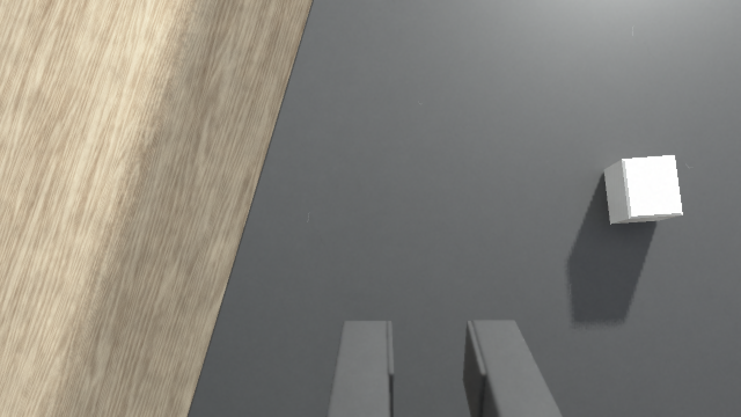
Q1. Under 20 inches from my fingertips to the spot at (538, 188)? Answer yes or no.
A1. Yes.

Q2. left/right distance from the fingertips to the block
Tell me briefly.
A2. Estimate: 5.9 inches to the right.

Q3. Which way should I jog the tool to line it up with the spot at (694, 217), left or right? Tell me briefly.
A3. Right!

Q4. Given the gripper's current pointing direction, how far ahead of the fingertips is the block? Tell me briefly.
A4. 8.4 inches from the fingertips.

Q5. How much further along its pointing direction must the tool tip go to reach the level of the spot at (694, 217)? Tell me briefly.
A5. 9.2 inches more.

Q6. how far till the fingertips are even with the spot at (404, 348)
Tell me briefly.
A6. 8.2 inches ahead.

